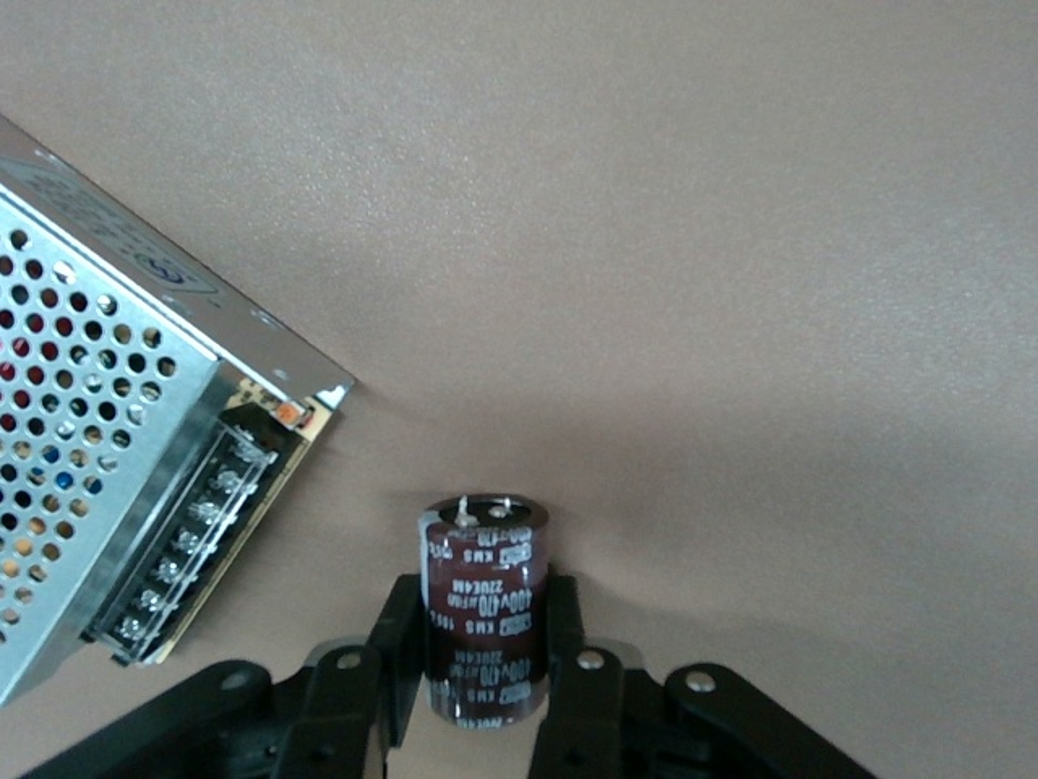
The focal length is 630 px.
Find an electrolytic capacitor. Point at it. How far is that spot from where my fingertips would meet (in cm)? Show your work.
Where the fingertips would meet: pixel (484, 634), depth ≈ 16.4 cm
Electrolytic capacitor: pixel (484, 560), depth ≈ 13.6 cm
Forward = object depth − fingertip depth = 13.6 − 16.4 = -2.8 cm
Right of the fingertips ≈ 0.2 cm
Down from the fingertips ≈ -2.7 cm
Straight-line distance = √(forward² + right² + down²) = √((-2.8)² + 0.2² + (-2.7)²) = 3.9 cm
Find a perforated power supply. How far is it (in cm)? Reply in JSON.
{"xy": [98, 486], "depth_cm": 13.1}
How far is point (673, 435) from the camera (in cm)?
15.5
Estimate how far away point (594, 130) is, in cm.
14.6
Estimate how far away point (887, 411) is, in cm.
15.0
